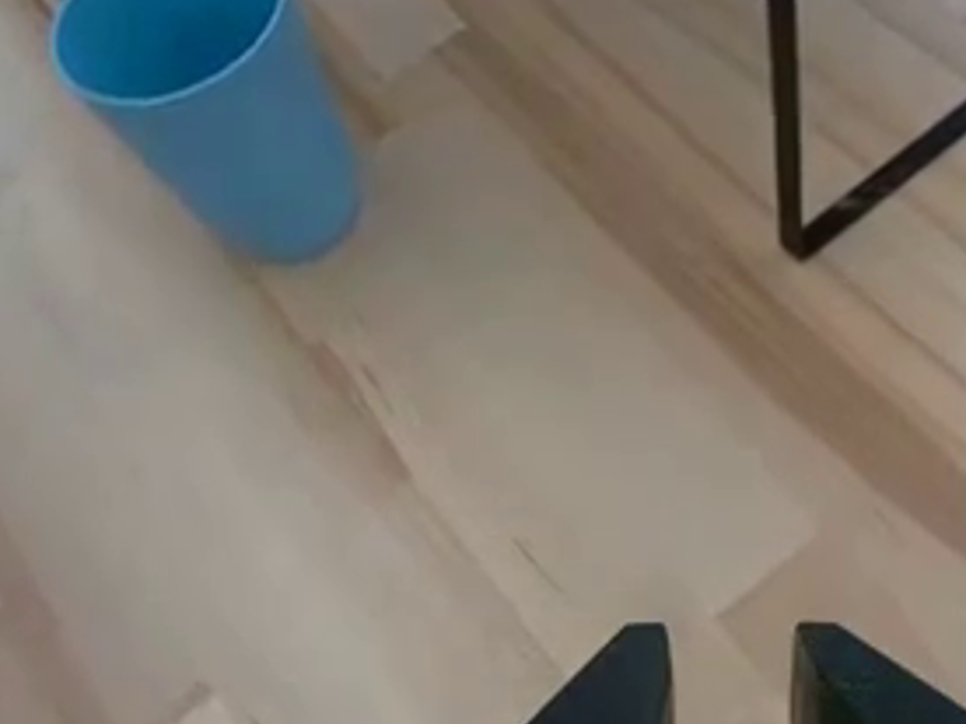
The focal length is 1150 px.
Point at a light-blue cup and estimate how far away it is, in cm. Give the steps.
Location: (176, 40)
Edges: (150, 167), (303, 14)
Span in pixels = sqrt((303 - 150)^2 + (167 - 14)^2) = 216 px
Physical span: about 7.1 cm
Distance = focal length * physical span / span in pixels = 1150 * 7.1 / 216 = 37.8 cm
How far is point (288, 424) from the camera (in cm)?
41.0
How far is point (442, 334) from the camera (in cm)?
41.9
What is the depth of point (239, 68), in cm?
35.0
